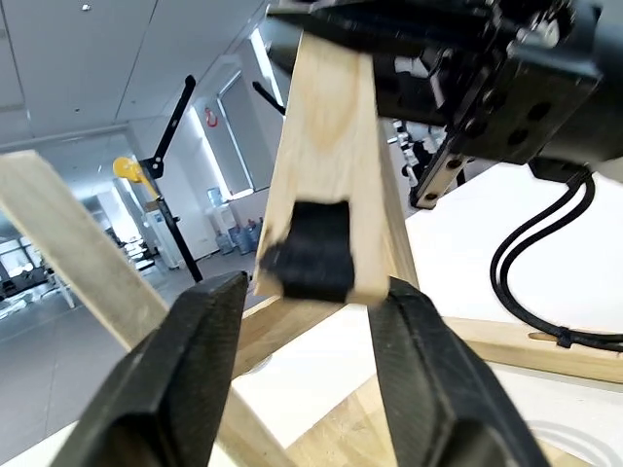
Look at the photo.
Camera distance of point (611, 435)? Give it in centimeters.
16.8 cm.
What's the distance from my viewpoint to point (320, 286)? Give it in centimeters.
7.6 cm.
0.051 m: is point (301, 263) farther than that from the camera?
Yes.
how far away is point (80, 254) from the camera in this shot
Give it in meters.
0.100 m.
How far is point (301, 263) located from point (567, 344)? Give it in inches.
9.3 in.
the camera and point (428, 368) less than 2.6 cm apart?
No.
